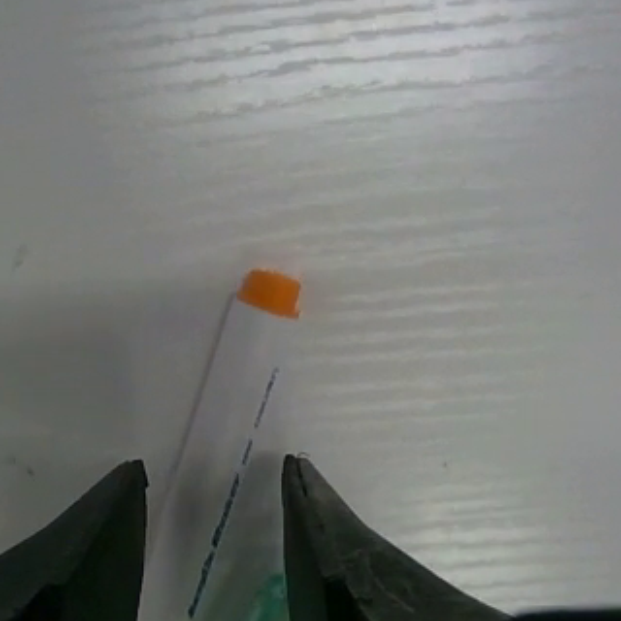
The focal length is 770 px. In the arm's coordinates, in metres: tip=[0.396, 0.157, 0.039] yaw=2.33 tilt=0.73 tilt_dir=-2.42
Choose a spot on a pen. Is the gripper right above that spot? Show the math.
Pen: pixel (208, 490)
Going straight down, the gripper lands at: (214, 464)
Offset right in the picture ≈ -0.001 m
Offset up in the picture ≈ -0.006 m
Picture right, in the arm's axes = (cos(yaw), sin(yaw)) = (cos(2.33), sin(2.33)) = (-0.688, 0.725)
Picture up, in the arm's axes = (-sin(yaw), cos(yaw)) = (-0.725, -0.688)
Move = offset right * picture right + offset up * picture up = -0.001 * (-0.688, 0.725) + (-0.006) * (-0.725, -0.688) = (0.005, 0.003) m
Target = tip + move = (0.396, 0.157) + (0.005, 0.003) = (0.401, 0.160) m
Length of the move = sqrt(0.005^2 + 0.003^2) = 0.006 m
Lined up (within 0.02 m)? 0.006 < 0.02, so yes
